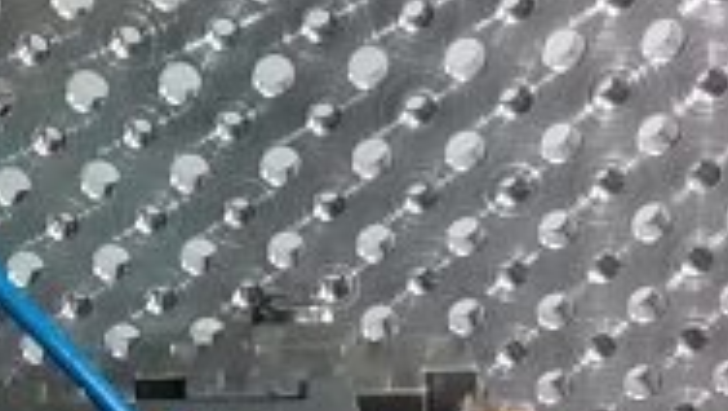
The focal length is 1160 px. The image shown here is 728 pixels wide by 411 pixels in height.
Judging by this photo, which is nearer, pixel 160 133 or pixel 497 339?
pixel 160 133

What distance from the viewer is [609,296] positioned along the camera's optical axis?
1.026ft

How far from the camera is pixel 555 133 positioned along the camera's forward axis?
29.9 centimetres

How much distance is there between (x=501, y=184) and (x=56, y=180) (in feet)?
0.37

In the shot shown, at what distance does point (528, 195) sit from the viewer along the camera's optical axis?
0.988 ft

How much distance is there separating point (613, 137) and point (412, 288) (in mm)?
62

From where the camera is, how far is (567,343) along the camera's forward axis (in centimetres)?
31.6

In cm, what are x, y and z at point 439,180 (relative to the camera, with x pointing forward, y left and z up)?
(29.8, -1.9, 0.6)

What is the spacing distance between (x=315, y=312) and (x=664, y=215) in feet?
0.30

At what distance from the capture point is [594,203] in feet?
0.99

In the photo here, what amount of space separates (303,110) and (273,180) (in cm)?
2.0

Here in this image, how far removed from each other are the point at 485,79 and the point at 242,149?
0.06 metres

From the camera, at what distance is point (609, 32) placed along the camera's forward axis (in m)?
0.29

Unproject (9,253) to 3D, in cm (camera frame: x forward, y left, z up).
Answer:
(29.8, 9.3, -1.2)

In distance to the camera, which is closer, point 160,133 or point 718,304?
point 160,133

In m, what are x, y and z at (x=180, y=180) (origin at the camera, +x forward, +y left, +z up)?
(0.295, 0.047, 0.007)

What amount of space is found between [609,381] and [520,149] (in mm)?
71

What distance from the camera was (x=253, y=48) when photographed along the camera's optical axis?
282 millimetres

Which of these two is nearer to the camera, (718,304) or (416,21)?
(416,21)

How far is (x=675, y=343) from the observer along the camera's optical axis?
1.044 feet

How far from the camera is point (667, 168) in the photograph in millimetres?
301
